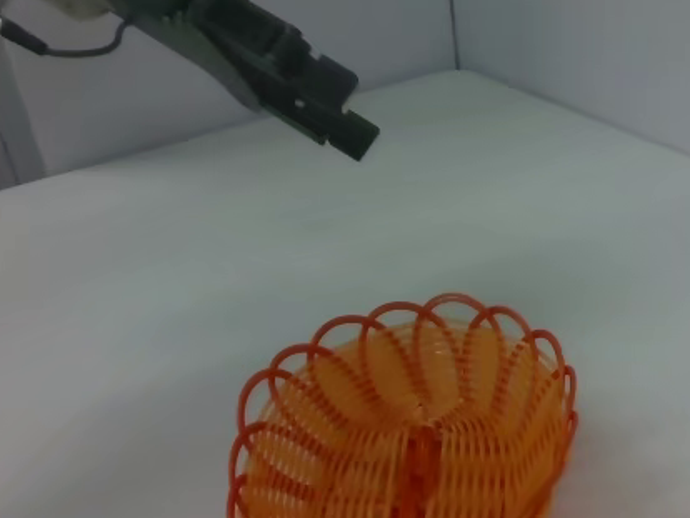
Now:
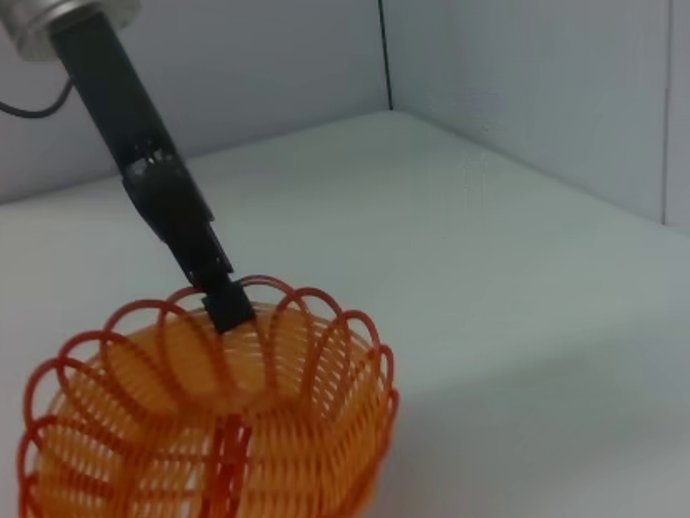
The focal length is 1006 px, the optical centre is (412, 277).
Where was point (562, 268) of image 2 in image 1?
[642, 223]
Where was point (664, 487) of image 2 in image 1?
out of view
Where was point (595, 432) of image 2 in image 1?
[684, 384]
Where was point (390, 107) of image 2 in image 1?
[457, 66]
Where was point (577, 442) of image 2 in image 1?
[666, 394]
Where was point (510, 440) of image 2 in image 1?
[597, 393]
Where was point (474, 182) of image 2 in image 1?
[546, 139]
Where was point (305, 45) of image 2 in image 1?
[372, 6]
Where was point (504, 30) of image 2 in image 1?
out of view
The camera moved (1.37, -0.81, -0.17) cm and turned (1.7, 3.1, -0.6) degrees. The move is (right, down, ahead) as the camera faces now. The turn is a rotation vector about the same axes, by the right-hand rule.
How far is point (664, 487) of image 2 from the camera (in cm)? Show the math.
In image 1: out of view, so can't triangulate
Depth ≈ 42.2 cm
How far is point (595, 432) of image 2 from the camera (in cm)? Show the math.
In image 1: (684, 384)
Lens distortion: small
With the camera's turn undone = (684, 384) rotated by (-1.7, -3.1, 0.6) degrees = (626, 415)
Disparity in x = 626 − 595 = 31 px
Pixels from centre = 626 − 412 = 214 px
Depth = (focal length × move right − pixels from centre × move ahead) ÷ disparity = (1006 × 1.37 − 214 × (-0.17)) ÷ 31 = (1378.22 − (-36.38)) ÷ 31 = 1414.6 ÷ 31 = 45.6 cm
